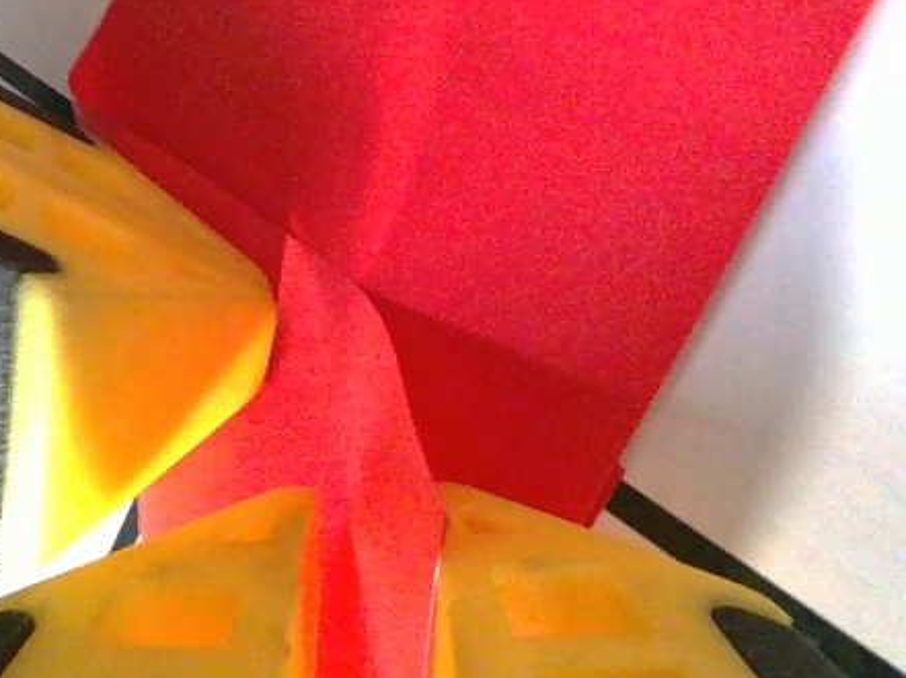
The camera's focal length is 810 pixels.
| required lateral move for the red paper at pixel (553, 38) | right |
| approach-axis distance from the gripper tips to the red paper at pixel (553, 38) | 0.025 meters |
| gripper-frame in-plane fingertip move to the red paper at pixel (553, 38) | right 0.021 meters; up 0.051 meters |
